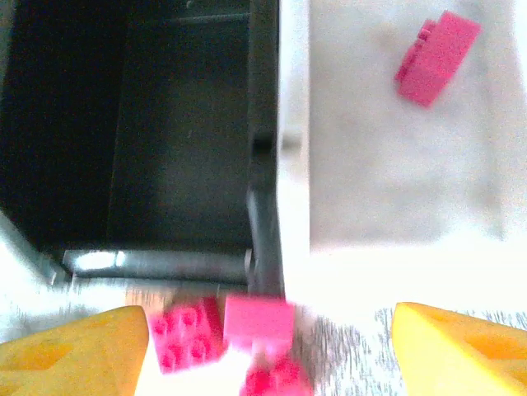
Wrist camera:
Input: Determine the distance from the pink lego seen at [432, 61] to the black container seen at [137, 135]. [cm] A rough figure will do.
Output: I get 17 cm.
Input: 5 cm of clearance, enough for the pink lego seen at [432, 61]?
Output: Yes.
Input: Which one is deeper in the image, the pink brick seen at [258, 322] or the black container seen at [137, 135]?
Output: Farther: the black container
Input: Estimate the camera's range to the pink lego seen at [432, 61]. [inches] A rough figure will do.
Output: Close to 6 in.
